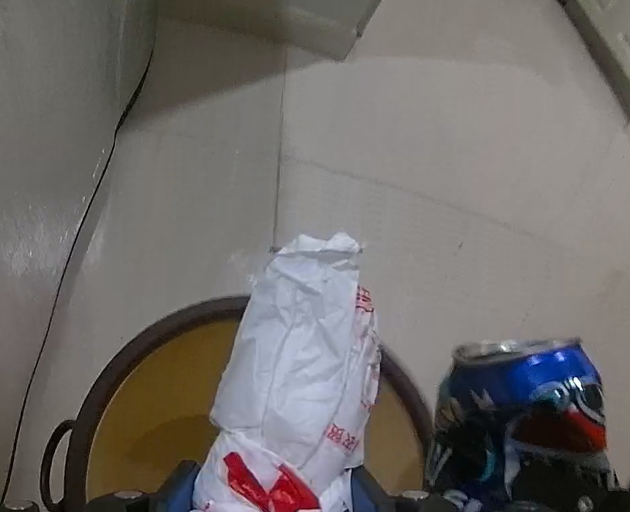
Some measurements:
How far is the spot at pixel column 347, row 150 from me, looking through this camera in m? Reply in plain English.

The depth is 0.803m.

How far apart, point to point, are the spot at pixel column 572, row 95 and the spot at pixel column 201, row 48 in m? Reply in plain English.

Estimated: 1.154m.

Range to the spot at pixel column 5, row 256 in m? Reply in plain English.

It's roughly 0.317m from the lens.

